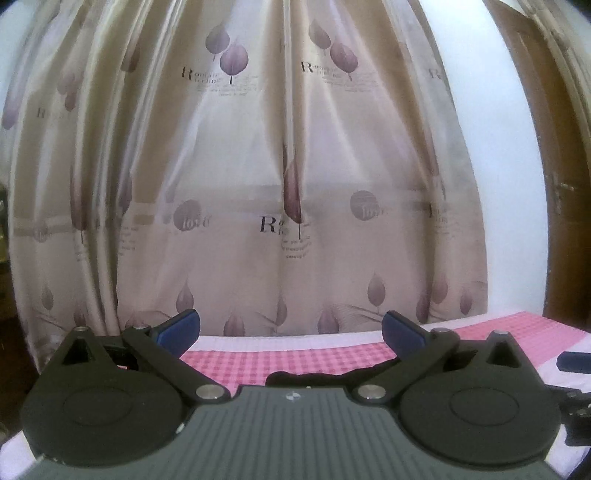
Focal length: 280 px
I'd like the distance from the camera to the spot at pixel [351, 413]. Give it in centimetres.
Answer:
5.3 centimetres.
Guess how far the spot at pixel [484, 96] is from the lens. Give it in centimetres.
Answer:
69.5 centimetres.
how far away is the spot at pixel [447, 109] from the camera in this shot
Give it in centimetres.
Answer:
68.4 centimetres.
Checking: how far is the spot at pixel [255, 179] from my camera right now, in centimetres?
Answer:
69.1 centimetres.
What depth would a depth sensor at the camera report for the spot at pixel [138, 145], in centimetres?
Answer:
61.7 centimetres.
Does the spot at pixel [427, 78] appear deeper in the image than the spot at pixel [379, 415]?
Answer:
Yes.
